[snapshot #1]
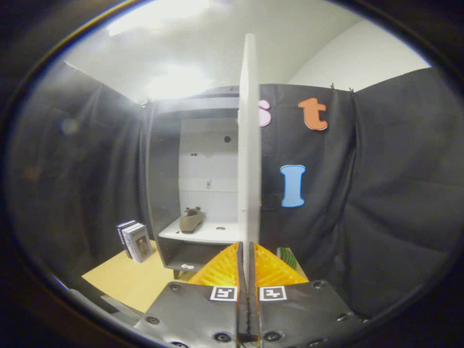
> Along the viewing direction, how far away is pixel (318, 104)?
73.7cm
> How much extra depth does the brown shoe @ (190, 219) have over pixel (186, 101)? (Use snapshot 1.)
13.1cm
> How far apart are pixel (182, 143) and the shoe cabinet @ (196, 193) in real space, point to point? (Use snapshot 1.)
31.1cm
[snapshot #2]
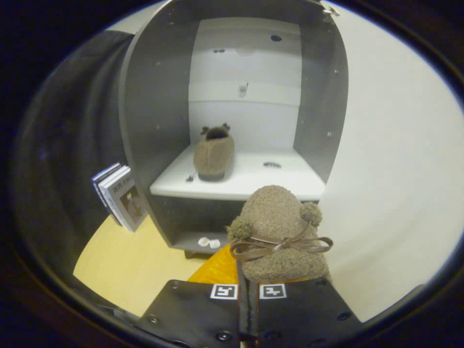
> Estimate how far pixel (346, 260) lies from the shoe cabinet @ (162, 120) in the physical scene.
45.3cm
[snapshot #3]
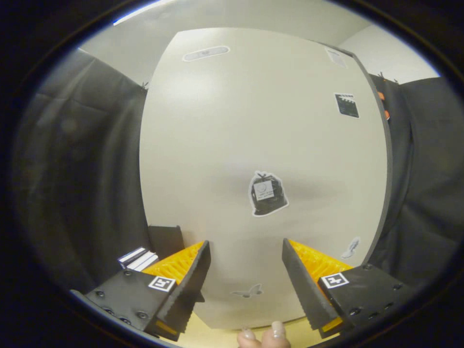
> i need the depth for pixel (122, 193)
63.1cm
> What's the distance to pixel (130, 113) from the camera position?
66.2cm
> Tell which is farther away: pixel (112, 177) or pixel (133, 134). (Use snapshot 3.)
pixel (133, 134)
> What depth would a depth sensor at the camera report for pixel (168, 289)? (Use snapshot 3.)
5.8cm
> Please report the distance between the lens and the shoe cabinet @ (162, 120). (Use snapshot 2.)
30.0cm
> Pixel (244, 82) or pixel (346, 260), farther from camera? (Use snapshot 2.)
pixel (244, 82)
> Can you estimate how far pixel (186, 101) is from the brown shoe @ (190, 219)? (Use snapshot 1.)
49.5cm
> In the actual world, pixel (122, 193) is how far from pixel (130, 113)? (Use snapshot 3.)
47.5cm
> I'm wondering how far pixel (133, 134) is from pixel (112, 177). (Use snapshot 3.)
26.7cm
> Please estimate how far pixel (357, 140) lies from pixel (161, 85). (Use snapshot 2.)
37.1cm
